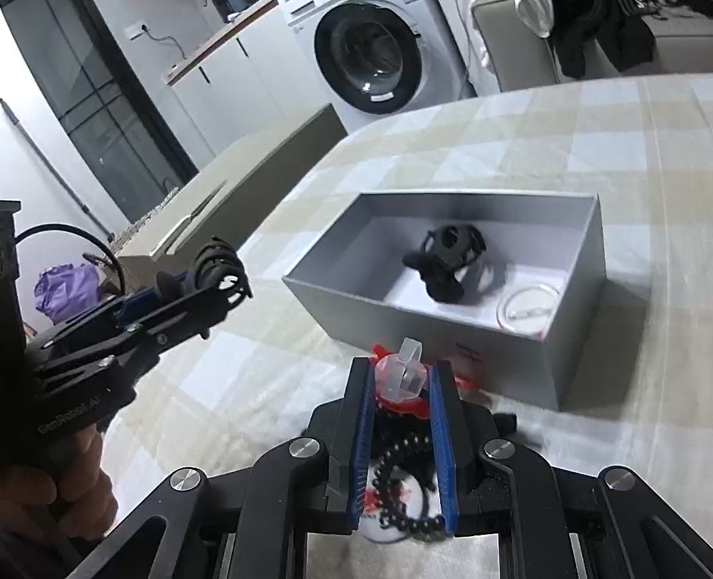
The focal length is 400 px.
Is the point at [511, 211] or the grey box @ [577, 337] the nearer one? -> The grey box @ [577, 337].
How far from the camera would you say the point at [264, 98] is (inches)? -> Roughly 72.5 in.
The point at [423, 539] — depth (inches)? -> Roughly 6.5 in.
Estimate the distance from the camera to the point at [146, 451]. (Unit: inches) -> Roughly 12.5 in.
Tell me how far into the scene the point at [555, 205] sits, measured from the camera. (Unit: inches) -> Roughly 7.9 in.
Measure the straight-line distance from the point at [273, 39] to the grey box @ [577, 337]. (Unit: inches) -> Roughly 72.9 in.
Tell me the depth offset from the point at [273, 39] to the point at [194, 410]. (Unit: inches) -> Roughly -47.1 in.
